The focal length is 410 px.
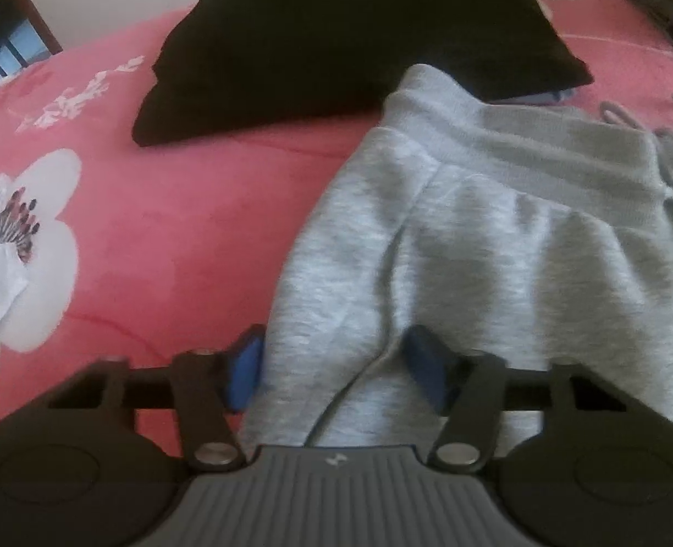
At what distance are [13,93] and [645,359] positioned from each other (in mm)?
665

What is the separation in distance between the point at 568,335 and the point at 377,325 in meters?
0.071

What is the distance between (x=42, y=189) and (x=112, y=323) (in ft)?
0.520

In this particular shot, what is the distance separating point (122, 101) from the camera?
276 millimetres

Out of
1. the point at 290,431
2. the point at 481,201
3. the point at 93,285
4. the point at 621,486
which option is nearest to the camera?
the point at 621,486

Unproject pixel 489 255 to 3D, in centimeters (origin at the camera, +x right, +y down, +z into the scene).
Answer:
(5.5, -0.6, 14.1)

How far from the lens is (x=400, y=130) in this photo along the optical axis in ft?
0.544

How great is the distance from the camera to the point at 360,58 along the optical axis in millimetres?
214

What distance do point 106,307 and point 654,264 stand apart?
0.813 ft

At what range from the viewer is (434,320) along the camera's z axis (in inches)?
5.20

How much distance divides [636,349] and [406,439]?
0.289 feet

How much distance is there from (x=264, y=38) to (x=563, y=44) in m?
0.188

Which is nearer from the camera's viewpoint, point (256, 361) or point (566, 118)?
point (256, 361)

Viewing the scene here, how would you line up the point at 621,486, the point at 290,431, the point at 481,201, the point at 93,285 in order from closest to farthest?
1. the point at 621,486
2. the point at 290,431
3. the point at 481,201
4. the point at 93,285

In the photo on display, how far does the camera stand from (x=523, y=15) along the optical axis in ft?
0.651

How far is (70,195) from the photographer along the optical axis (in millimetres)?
235

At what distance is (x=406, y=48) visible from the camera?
21.0 cm

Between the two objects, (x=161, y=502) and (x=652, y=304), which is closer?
(x=161, y=502)

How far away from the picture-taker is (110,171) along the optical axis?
23.4cm

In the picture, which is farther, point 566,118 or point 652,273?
point 566,118

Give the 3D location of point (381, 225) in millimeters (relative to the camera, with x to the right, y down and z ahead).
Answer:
(16, -17, 145)

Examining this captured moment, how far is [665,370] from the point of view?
109 mm

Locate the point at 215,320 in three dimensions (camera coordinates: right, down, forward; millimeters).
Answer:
(-51, 20, 167)
